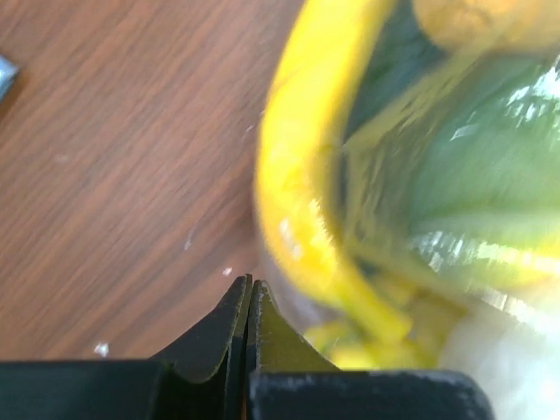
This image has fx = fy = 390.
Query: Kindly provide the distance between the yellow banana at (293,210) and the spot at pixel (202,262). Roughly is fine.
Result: 80 millimetres
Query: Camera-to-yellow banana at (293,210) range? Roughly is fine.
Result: 153 millimetres
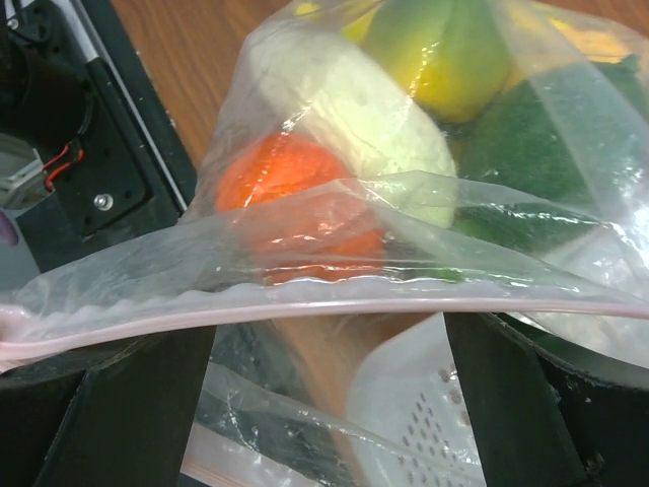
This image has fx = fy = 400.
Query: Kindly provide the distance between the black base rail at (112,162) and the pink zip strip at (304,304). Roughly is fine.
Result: 286 millimetres
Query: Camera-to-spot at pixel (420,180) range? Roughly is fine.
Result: 177 millimetres
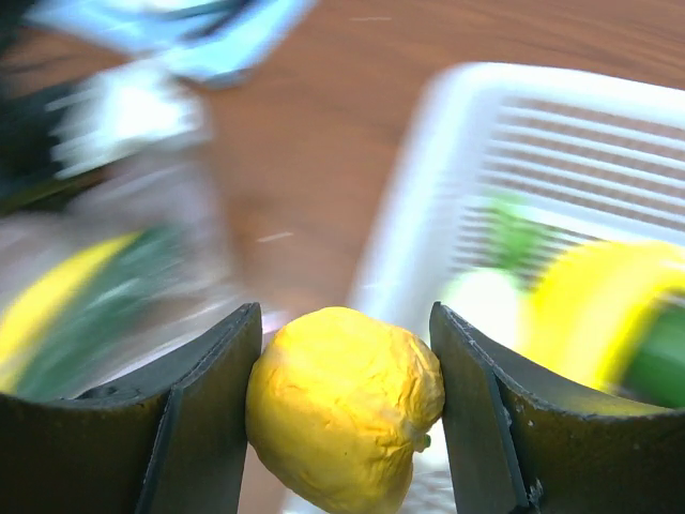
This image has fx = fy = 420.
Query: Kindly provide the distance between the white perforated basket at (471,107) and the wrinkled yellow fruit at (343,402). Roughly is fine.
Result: 246 millimetres
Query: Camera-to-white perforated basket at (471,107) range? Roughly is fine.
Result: 286 millimetres
